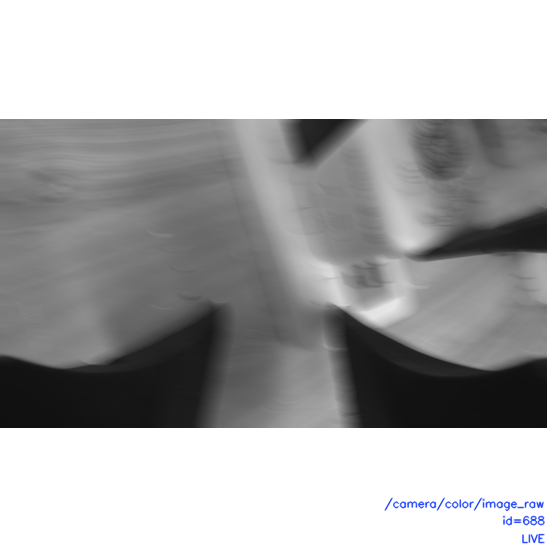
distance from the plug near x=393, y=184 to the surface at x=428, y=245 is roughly 28 millimeters
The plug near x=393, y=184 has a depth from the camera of 103 millimeters.
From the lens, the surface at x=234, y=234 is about 170 millimeters away.
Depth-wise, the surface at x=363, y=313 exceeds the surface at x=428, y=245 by 54 millimeters.
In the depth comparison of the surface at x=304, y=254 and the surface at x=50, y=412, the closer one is the surface at x=50, y=412.
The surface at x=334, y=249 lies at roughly 140 millimeters from the camera.
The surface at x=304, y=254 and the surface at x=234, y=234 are 47 millimeters apart.
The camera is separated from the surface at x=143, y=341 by 142 millimeters.
